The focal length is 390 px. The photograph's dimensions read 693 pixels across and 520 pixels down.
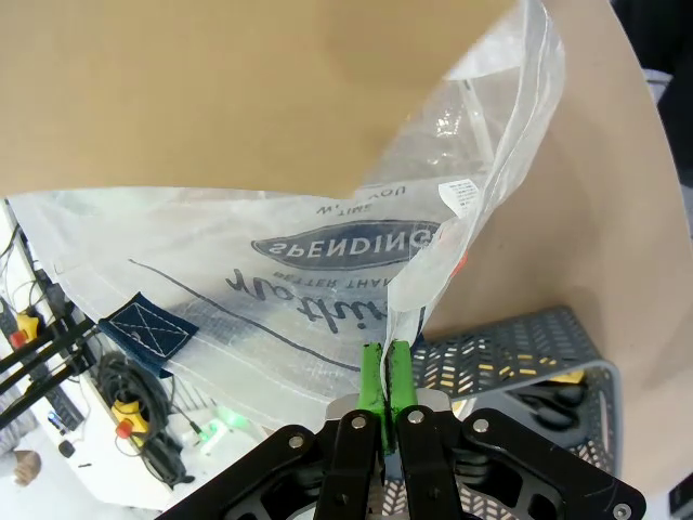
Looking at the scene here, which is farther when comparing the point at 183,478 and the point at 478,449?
the point at 183,478

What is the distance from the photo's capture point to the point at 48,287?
2.532ft

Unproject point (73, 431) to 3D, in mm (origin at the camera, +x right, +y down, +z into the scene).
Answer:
(-826, 491, 913)

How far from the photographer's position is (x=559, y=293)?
1.230ft

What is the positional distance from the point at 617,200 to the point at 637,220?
0.105 feet

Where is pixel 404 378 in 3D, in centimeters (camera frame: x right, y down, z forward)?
(1.8, 3.4, 11.9)

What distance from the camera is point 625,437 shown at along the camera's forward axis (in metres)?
0.401

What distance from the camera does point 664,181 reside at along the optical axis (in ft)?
1.006

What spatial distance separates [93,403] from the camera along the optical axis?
813mm

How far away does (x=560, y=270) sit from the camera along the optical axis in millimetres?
368

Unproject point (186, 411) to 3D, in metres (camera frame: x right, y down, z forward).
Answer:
(-0.352, 0.312, 0.779)

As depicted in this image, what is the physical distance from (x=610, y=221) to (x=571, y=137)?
95mm

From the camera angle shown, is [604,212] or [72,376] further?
[72,376]

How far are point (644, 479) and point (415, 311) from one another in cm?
58.3

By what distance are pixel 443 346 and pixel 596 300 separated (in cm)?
17.6

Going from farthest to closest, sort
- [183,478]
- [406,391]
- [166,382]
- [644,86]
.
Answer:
[166,382] > [183,478] > [644,86] > [406,391]

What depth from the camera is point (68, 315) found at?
80.2 cm

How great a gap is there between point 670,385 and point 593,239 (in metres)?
0.237

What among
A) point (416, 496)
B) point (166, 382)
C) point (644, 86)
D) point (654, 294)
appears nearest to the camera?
point (416, 496)

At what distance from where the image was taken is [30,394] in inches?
25.63

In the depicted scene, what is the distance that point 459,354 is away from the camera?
369 millimetres

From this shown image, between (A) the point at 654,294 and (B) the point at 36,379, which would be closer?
(A) the point at 654,294

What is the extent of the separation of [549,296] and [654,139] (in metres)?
0.204
